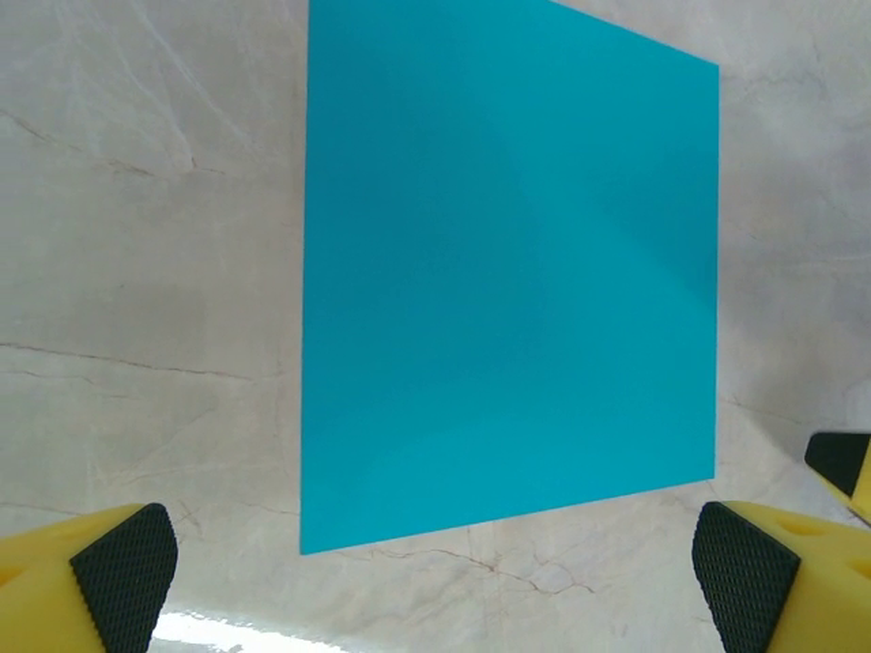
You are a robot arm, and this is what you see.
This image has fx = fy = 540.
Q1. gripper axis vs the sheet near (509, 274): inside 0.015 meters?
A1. No

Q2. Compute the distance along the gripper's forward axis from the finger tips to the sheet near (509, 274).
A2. ~11.1 centimeters

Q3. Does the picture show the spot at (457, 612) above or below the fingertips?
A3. Below

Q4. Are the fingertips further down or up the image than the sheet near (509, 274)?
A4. Down

